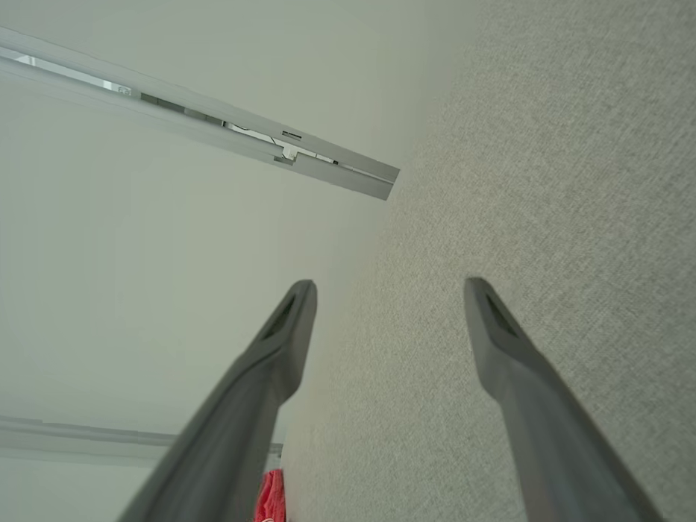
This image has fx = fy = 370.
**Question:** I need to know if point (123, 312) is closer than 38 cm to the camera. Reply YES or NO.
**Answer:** NO

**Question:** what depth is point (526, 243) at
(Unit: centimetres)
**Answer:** 19.1

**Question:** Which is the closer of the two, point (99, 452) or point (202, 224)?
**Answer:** point (202, 224)

